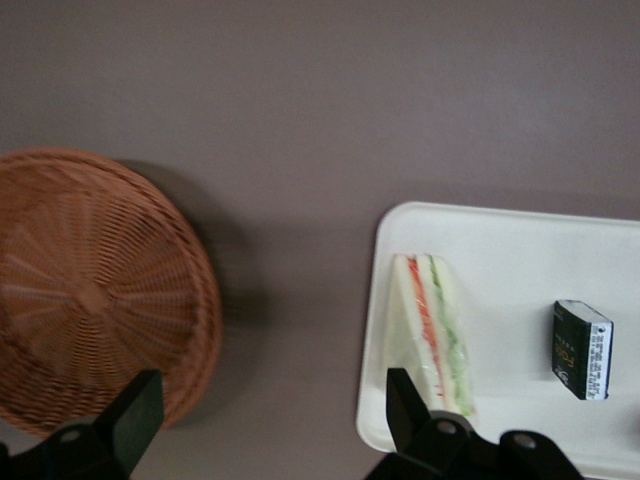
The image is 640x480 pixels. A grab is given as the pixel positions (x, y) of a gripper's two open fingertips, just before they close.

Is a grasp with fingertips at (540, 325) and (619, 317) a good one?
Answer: Yes

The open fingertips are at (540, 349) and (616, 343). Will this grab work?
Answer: Yes

